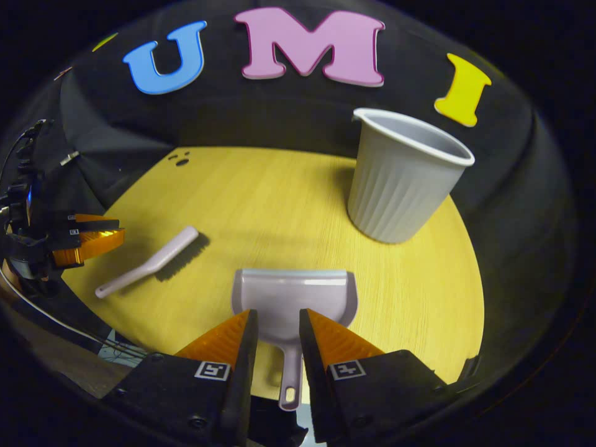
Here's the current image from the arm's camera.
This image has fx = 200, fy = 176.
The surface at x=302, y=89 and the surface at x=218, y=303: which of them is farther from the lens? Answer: the surface at x=302, y=89
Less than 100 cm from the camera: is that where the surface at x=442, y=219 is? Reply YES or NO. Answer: YES
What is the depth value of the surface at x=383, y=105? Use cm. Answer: ~43.5 cm
